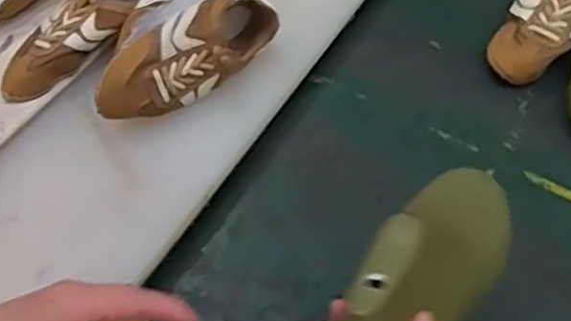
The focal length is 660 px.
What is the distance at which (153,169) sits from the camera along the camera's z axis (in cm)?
72.1

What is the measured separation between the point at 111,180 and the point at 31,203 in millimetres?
87

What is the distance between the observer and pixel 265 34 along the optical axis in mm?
804

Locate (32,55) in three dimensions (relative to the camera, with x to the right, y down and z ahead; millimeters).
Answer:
(-297, -122, 746)

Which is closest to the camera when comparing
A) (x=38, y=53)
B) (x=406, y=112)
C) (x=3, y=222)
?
(x=3, y=222)

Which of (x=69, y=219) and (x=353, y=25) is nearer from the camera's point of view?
(x=69, y=219)

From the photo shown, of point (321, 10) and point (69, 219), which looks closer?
point (69, 219)

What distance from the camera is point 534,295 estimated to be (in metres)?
0.725

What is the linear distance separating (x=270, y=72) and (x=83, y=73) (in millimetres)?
230

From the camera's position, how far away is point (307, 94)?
2.808ft

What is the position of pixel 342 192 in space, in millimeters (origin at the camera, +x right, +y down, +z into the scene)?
(63, 35, 774)

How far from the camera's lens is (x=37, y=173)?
0.701 m

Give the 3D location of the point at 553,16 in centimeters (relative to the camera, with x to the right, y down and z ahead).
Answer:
(35.0, -19.1, 89.6)

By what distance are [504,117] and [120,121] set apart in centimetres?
47.4

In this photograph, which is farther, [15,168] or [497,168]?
[497,168]

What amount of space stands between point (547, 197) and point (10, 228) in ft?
1.951

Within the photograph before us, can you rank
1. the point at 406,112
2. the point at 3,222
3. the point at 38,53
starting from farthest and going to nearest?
the point at 406,112 → the point at 38,53 → the point at 3,222

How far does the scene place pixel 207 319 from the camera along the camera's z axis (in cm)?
67.9

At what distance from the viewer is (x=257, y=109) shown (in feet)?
2.561

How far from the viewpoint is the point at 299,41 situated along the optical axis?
85.5 centimetres

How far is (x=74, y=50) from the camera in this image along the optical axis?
0.756 m

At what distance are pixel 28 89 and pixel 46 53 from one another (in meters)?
0.048

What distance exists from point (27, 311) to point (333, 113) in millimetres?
554
